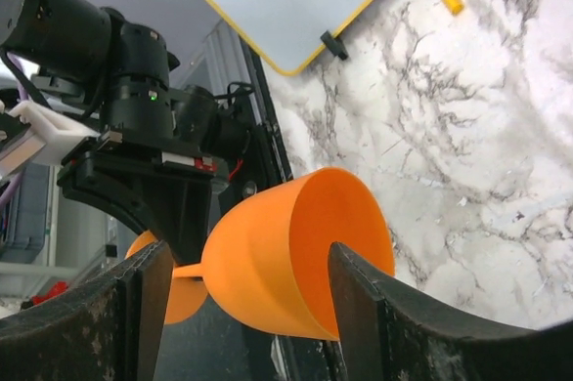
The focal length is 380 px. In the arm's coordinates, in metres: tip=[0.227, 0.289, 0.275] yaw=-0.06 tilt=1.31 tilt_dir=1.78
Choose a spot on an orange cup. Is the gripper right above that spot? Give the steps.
Orange cup: pixel (263, 266)
Going straight down, the gripper lands at: (275, 255)
Gap right in the picture ≈ -0.008 m
Gap up in the picture ≈ -0.003 m
Picture right, in the arm's axes = (cos(yaw), sin(yaw)) = (cos(-0.06), sin(-0.06)) = (0.998, -0.060)
Picture up, in the arm's axes = (-sin(yaw), cos(yaw)) = (0.060, 0.998)
Move = gap right × picture right + gap up × picture up = -0.008 × (0.998, -0.060) + (-0.003) × (0.060, 0.998) = (-0.008, -0.003) m
Goal = tip + move = (0.227, 0.289) + (-0.008, -0.003) = (0.219, 0.286) m
Distance to move = √((-0.008)² + (-0.003)²) = 0.009 m
Lined up (within 0.02 m)? 0.009 < 0.02, so yes
